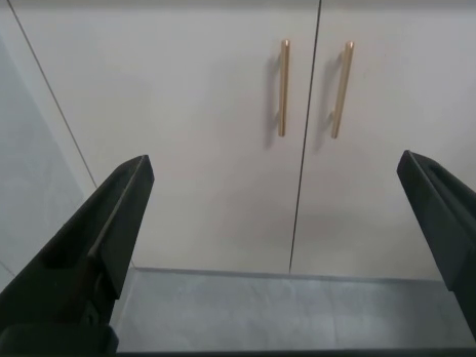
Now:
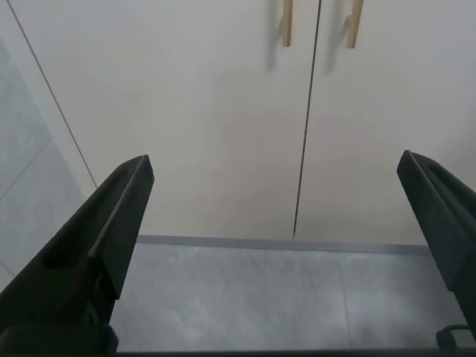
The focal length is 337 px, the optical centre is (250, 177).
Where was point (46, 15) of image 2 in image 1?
[82, 108]
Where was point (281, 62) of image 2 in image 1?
[277, 142]
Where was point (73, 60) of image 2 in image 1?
[102, 139]
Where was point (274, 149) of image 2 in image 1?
[272, 204]
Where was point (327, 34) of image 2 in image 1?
[315, 123]
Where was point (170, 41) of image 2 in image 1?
[185, 127]
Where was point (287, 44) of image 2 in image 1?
[282, 134]
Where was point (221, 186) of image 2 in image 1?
[225, 231]
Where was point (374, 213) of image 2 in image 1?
[361, 253]
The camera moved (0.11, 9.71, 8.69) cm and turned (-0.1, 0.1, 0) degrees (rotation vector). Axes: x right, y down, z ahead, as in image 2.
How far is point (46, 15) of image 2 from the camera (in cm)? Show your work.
In image 1: (82, 108)
Lens distortion: small
Without the rotation = (82, 108) rotated by (0.1, -0.1, 0) degrees = (81, 107)
Shift in y = 107 - 15 = 92 px
Pixels from centre = 107 - 177 = -70 px
Depth = (focal length * move down - pixels from centre * move ahead) / shift = (337 * 9.71 - (-70) * 8.69) / 92 = (3272.27 - (-608.3)) / 92 = 3880.57 / 92 = 42.2 cm
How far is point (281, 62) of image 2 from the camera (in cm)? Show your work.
In image 1: (277, 142)
Lens distortion: small
Without the rotation = (277, 142) rotated by (0.1, -0.1, 0) degrees = (276, 141)
Shift in y = 141 - 62 = 79 px
Pixels from centre = 141 - 177 = -36 px
Depth = (focal length * move down - pixels from centre * move ahead) / shift = (337 * 9.71 - (-36) * 8.69) / 79 = (3272.27 - (-312.84)) / 79 = 3585.11 / 79 = 45.4 cm
